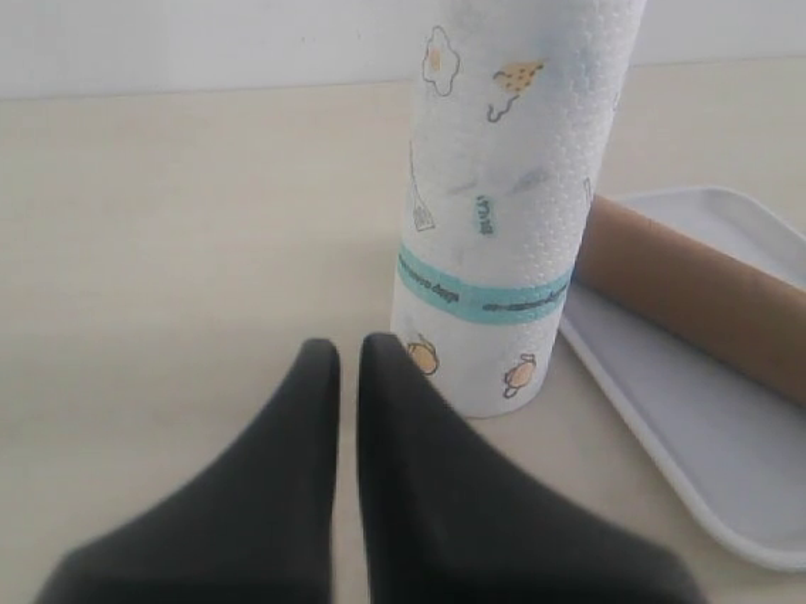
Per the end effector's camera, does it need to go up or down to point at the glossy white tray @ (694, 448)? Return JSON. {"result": "down"}
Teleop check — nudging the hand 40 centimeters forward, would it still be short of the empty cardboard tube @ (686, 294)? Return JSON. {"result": false}
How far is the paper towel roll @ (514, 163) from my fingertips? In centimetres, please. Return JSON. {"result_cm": 16.7}
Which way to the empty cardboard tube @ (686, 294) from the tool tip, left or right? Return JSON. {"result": "right"}
